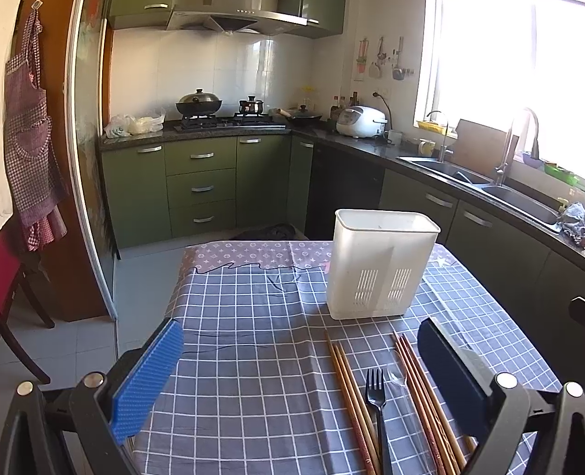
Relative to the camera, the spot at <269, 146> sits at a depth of 6.1 ft.
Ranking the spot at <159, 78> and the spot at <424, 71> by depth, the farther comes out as the spot at <159, 78>.
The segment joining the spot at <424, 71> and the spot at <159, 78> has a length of 6.1 ft.
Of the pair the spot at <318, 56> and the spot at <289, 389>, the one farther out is the spot at <318, 56>.
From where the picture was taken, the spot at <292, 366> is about 1.1 ft away.
